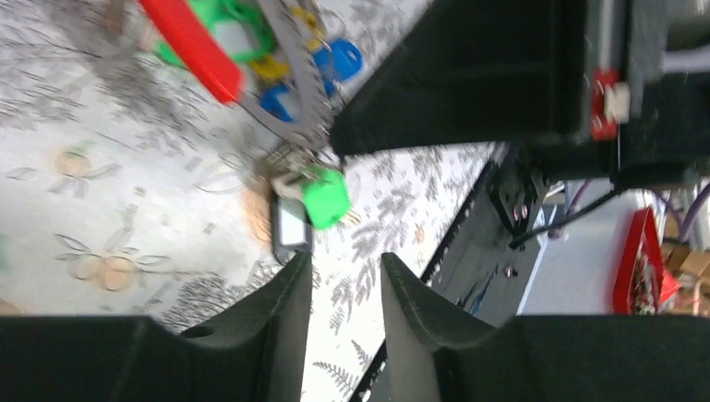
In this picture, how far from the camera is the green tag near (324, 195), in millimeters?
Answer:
about 172mm
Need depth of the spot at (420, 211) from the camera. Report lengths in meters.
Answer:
about 0.272m
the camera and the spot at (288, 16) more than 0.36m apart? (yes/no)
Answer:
no
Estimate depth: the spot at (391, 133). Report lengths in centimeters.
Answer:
about 14.7cm
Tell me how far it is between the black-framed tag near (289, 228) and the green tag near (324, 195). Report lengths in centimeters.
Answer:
about 3.2cm
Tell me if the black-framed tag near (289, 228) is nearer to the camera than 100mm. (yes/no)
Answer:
no
